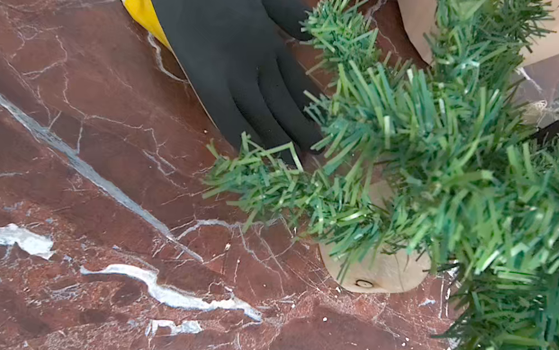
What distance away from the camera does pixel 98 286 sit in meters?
0.236

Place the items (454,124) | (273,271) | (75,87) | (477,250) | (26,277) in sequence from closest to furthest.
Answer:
1. (477,250)
2. (454,124)
3. (26,277)
4. (75,87)
5. (273,271)

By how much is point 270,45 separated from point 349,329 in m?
0.224

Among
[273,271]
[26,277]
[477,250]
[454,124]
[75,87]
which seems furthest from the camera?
[273,271]

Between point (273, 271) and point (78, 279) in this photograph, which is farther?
point (273, 271)

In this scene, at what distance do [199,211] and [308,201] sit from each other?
14.5 centimetres

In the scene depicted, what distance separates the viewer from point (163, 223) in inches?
10.34

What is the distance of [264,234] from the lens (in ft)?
0.967

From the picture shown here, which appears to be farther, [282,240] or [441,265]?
[282,240]

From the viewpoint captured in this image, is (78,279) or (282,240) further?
(282,240)

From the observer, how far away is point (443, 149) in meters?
0.135

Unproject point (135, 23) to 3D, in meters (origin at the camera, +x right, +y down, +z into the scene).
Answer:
(-0.107, -0.104, 0.289)

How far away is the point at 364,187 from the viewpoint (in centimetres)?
15.5

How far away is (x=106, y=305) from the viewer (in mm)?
235

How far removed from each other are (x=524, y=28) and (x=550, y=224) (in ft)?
0.494

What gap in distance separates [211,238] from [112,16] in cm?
16.8

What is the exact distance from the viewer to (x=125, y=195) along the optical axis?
25.7 cm

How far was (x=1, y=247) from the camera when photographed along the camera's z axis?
8.64 inches

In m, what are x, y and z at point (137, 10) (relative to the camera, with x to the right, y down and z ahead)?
(-0.103, -0.111, 0.282)

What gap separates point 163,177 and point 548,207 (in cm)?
22.6

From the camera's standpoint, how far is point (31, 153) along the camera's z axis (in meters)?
0.238

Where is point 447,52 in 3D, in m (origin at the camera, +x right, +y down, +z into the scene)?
(0.074, -0.049, 0.169)

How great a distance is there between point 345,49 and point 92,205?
183 mm
